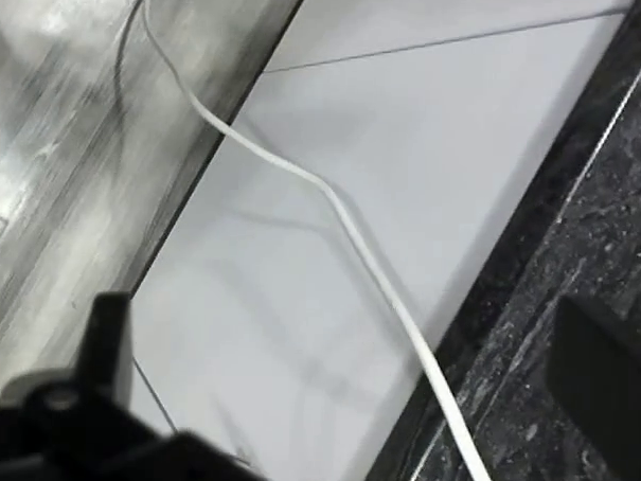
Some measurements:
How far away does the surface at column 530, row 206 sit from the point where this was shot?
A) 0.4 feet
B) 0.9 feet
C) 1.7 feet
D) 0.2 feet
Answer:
C
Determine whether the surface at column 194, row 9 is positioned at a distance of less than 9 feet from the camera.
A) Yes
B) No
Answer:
A
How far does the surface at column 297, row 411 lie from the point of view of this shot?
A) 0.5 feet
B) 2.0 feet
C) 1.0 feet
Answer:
B
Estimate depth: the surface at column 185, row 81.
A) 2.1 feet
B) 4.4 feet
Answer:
B
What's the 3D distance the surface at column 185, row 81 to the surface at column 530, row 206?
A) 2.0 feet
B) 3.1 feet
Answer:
B
